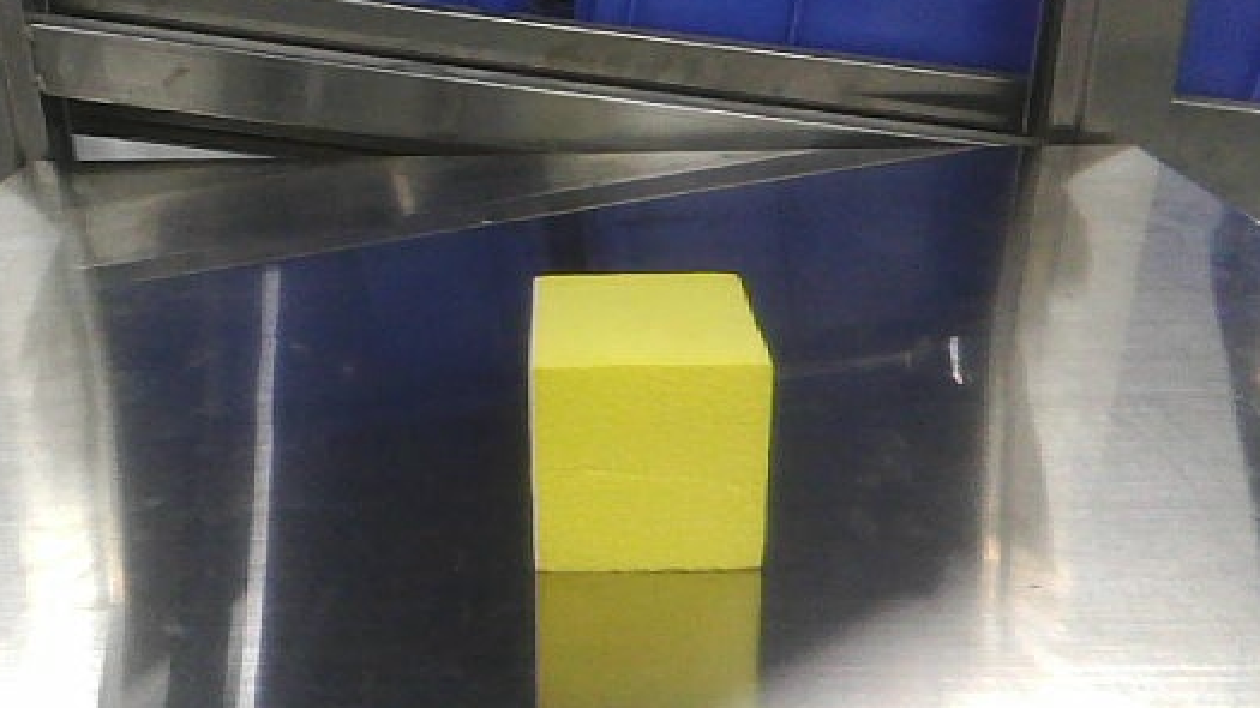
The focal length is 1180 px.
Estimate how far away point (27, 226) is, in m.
0.68
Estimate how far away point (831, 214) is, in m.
0.76
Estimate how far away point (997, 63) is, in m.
0.74
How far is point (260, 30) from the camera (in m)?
0.69
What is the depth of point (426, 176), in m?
0.68
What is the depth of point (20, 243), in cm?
68.3
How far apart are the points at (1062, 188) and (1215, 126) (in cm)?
12.4
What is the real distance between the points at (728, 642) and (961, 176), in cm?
53.7
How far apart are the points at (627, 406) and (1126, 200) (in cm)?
50.1
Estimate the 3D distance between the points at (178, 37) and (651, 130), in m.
0.28
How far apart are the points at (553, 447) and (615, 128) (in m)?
0.41
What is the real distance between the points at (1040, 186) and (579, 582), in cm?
49.1
